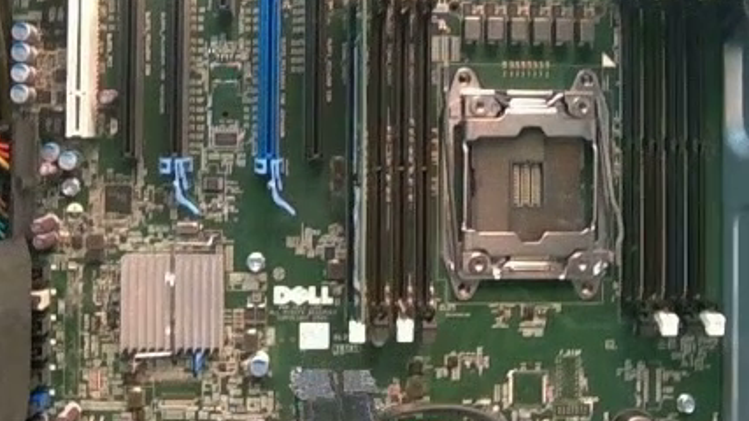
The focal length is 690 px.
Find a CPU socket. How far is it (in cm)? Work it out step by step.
Position in the image: (523, 200)
Edge pixels: (526, 92), (526, 279)
Span in the image = 279 - 92 = 187 px
Physical span ≈ 8.4 cm
Depth = focal length · physical span / span in the image = 690 · 8.4 / 187 = 31.0 cm
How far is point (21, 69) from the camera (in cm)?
30.1
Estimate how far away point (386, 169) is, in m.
0.310
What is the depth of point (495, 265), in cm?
30.7
